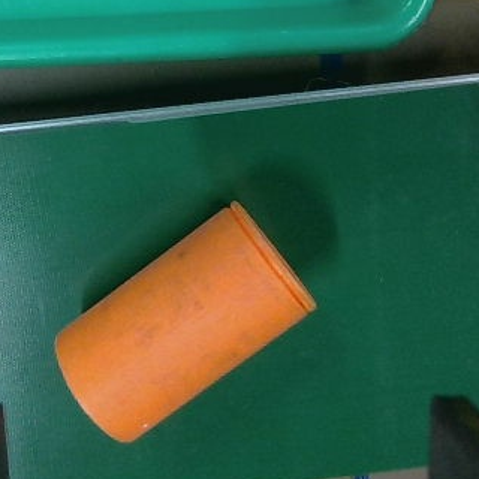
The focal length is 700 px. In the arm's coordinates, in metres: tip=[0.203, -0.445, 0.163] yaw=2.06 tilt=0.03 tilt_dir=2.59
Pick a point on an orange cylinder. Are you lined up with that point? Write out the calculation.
Orange cylinder: pixel (220, 295)
Where the gripper would land: (192, 317)
Offset right in the picture ≈ 0.009 m
Offset up in the picture ≈ 0.006 m
Picture right, in the arm's axes = (cos(yaw), sin(yaw)) = (cos(2.06), sin(2.06)) = (-0.470, 0.883)
Picture up, in the arm's axes = (-sin(yaw), cos(yaw)) = (-0.883, -0.470)
Move = offset right · picture right + offset up · picture up = 0.009 · (-0.470, 0.883) + 0.006 · (-0.883, -0.470) = (-0.010, 0.005) m
New position = tip + move = (0.203, -0.445) + (-0.010, 0.005) = (0.193, -0.440) m
Distance to move = √((-0.010)² + 0.005²) = 0.011 m
Lined up (within 0.02 m)? 0.011 < 0.02, so yes
